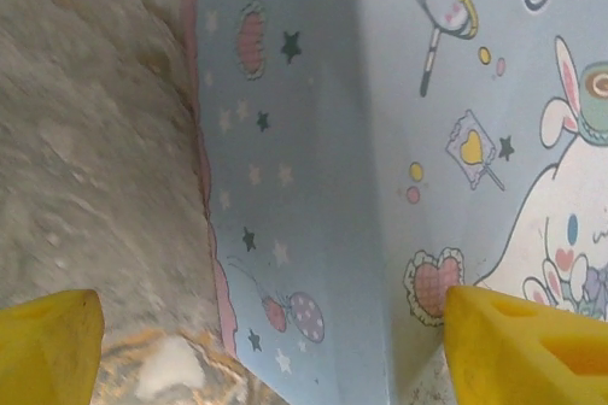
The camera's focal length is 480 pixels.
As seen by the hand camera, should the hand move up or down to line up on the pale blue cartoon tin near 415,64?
up

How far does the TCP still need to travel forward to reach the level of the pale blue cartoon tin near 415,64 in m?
roughly 0.013 m

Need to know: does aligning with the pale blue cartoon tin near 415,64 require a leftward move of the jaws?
no

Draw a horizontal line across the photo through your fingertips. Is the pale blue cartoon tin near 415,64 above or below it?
above

